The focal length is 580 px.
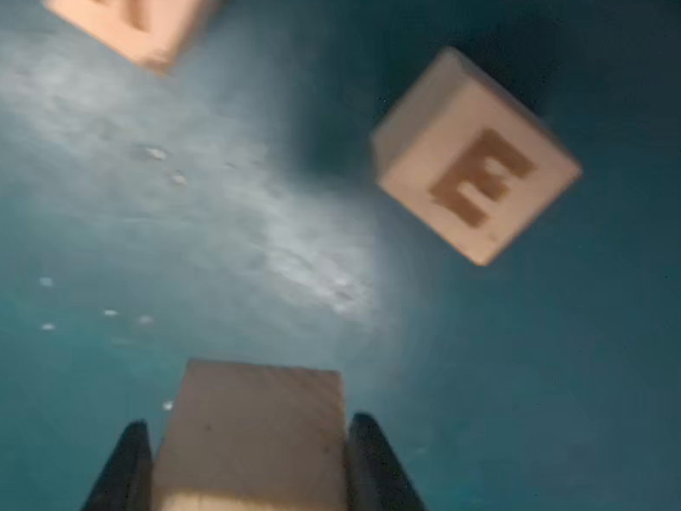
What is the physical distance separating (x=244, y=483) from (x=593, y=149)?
0.119m

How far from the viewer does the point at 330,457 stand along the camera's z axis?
0.298ft

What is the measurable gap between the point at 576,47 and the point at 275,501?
0.120 meters

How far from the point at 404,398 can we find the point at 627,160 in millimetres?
88

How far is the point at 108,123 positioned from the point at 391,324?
3.90 inches

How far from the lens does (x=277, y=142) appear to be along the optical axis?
157 mm

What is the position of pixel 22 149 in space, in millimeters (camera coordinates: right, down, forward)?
(-95, -29, 158)

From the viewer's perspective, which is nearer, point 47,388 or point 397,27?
point 397,27

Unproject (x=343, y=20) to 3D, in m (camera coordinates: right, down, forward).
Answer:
(0.000, -0.056, 0.143)

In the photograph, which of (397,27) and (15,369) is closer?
(397,27)

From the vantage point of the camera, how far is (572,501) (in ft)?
0.683

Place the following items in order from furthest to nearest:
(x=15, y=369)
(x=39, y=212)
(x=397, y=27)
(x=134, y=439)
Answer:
(x=15, y=369), (x=39, y=212), (x=397, y=27), (x=134, y=439)

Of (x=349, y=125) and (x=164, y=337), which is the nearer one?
(x=349, y=125)

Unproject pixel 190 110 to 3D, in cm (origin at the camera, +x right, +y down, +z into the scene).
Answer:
(-4.2, -3.8, 15.3)

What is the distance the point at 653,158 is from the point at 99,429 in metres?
0.185

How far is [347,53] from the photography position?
14.7 cm

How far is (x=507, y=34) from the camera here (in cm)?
14.5

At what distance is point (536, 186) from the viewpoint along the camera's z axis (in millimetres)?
131

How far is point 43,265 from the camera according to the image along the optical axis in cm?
17.5

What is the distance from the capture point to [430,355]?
186mm

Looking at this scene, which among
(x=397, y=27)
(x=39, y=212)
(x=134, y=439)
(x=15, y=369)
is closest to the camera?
(x=134, y=439)

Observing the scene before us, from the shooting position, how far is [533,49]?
0.147m

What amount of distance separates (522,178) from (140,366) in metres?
0.130
